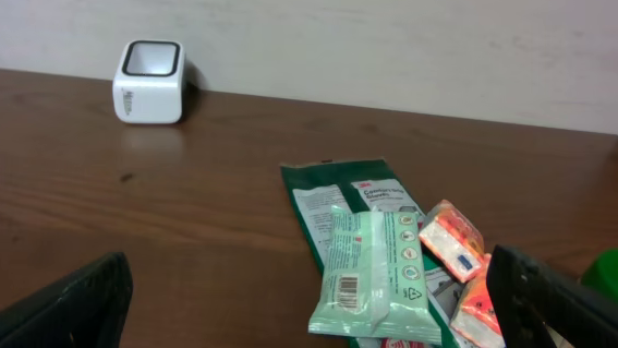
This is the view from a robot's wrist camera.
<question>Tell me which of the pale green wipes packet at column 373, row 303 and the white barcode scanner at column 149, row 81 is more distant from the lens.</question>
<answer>white barcode scanner</answer>
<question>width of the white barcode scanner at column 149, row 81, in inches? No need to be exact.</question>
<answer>3</answer>
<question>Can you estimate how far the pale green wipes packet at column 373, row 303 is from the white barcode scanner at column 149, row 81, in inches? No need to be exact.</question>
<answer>15</answer>
